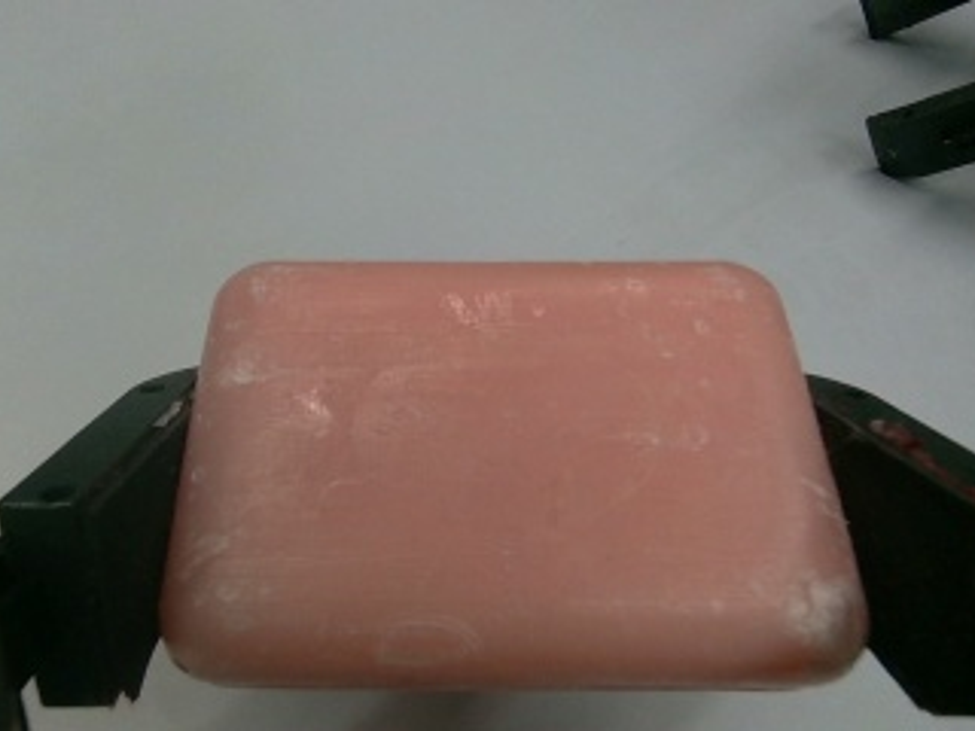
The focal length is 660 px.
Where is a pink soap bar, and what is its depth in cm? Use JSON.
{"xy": [507, 497], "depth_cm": 7.2}
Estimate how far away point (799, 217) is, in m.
0.204
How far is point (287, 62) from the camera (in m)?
0.229
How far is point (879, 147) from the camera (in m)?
0.208
